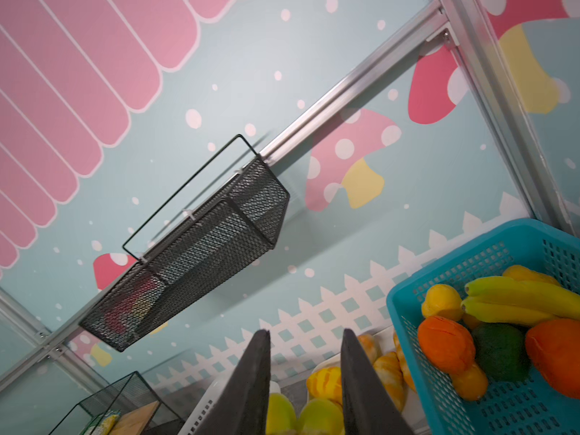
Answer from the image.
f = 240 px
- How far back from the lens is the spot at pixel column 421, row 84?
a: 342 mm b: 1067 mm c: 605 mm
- a
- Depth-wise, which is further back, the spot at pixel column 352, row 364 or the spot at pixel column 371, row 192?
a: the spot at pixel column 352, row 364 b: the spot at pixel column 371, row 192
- b
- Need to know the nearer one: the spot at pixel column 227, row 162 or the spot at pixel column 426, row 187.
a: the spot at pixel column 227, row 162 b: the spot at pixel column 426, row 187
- b
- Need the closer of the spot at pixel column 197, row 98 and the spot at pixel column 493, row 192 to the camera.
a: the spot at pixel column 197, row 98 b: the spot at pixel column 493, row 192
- b
